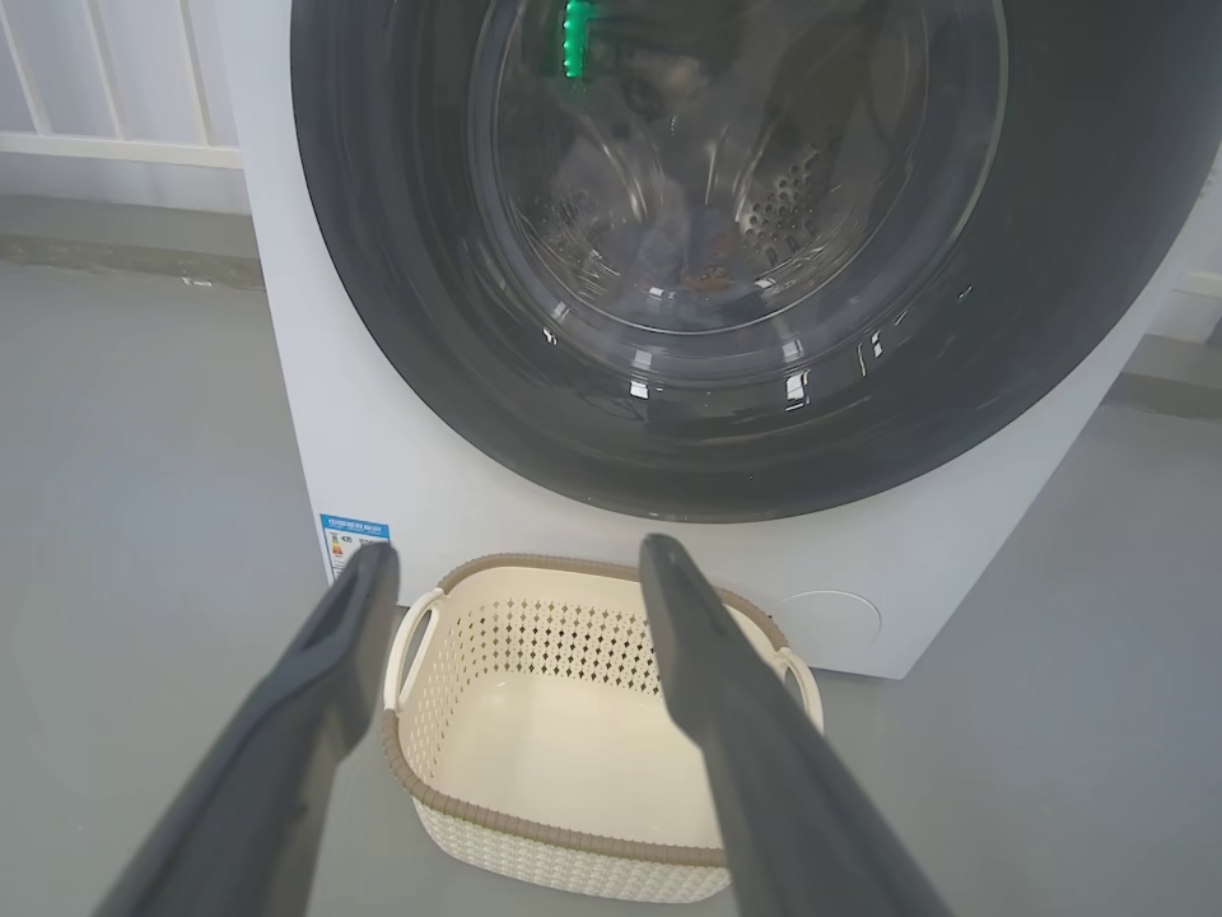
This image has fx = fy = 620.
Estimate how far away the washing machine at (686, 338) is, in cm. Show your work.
Physical span ≈ 57.4 cm
Edges: (278, 338), (1137, 338)
Span in pixels = 1137 - 278 = 859 px
Depth = focal length * physical span / span in pixels = 620 * 57.4 / 859 = 41.4 cm
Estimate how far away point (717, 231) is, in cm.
42.1
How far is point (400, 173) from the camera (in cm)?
36.3
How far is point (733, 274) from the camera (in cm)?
43.2
